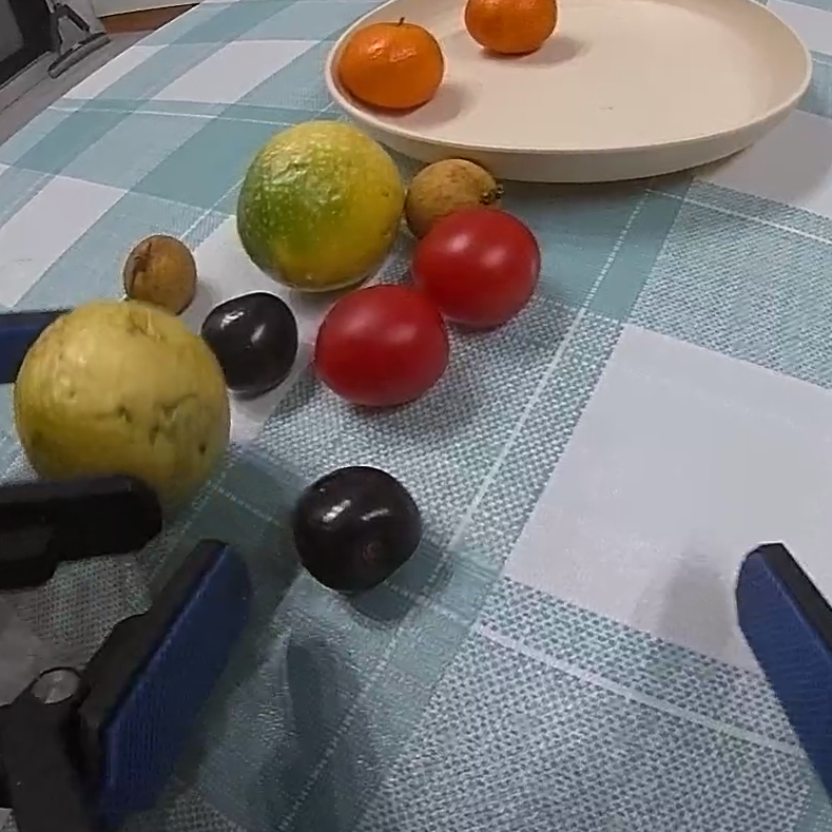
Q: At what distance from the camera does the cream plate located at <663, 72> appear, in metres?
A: I'd estimate 0.264 m.
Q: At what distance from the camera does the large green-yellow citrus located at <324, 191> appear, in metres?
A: I'd estimate 0.166 m.
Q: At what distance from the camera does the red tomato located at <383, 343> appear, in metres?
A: I'd estimate 0.151 m.
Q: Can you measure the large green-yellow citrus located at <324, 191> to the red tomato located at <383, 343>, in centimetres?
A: I get 4.9 cm.
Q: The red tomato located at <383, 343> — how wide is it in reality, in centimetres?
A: It's about 3.3 cm across.
